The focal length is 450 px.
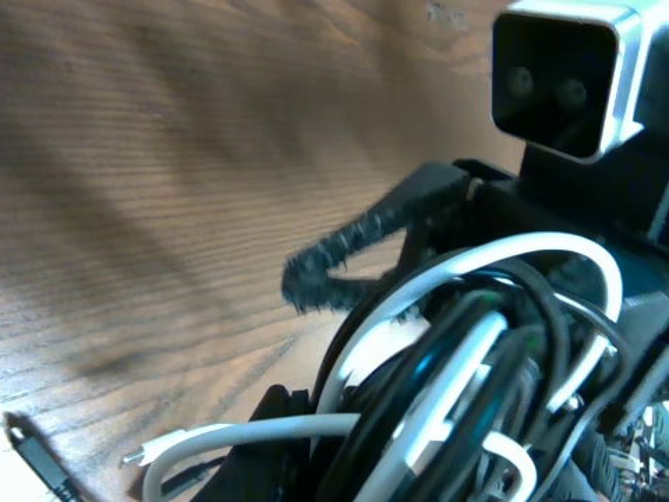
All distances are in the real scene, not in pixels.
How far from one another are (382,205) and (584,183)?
0.064 meters

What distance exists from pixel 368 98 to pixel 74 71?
20.2 cm

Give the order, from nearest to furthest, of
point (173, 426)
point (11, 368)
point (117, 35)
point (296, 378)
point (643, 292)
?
point (643, 292) < point (11, 368) < point (117, 35) < point (173, 426) < point (296, 378)

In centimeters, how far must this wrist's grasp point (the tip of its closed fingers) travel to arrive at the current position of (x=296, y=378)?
19.1

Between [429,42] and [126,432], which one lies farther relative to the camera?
[429,42]

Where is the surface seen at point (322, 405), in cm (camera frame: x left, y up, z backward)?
(0.2, -2.8, -8.3)

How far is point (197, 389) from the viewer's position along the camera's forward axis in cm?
22.2

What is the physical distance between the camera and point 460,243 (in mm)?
169

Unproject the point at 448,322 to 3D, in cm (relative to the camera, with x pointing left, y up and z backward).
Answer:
(-2.1, -1.3, -8.4)

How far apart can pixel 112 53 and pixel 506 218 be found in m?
0.166

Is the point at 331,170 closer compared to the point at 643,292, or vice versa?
the point at 643,292

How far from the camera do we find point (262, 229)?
0.821ft

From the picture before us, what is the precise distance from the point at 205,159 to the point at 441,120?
0.860 feet

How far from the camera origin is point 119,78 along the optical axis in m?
0.183

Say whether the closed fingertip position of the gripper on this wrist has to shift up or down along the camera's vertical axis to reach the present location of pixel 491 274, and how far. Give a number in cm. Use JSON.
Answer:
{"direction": "up", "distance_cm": 2.9}

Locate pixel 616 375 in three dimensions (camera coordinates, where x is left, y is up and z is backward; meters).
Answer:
(-0.077, -0.034, -0.126)

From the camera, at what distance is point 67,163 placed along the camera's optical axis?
0.555 ft

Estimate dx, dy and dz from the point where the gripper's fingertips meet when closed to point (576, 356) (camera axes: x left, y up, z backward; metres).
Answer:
(-0.068, 0.006, -0.025)

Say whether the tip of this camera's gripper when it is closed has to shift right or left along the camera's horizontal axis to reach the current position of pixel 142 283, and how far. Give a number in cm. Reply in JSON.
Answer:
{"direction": "left", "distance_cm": 8.0}

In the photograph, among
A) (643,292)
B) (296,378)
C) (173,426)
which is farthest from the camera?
(296,378)

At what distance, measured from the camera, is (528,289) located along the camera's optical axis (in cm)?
10.4

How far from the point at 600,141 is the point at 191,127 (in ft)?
0.549

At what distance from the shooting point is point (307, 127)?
27.4cm

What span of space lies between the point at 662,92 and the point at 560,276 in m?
0.052

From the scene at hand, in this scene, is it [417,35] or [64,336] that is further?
[417,35]

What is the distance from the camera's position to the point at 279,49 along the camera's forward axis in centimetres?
25.2

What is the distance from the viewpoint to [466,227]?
0.546 feet
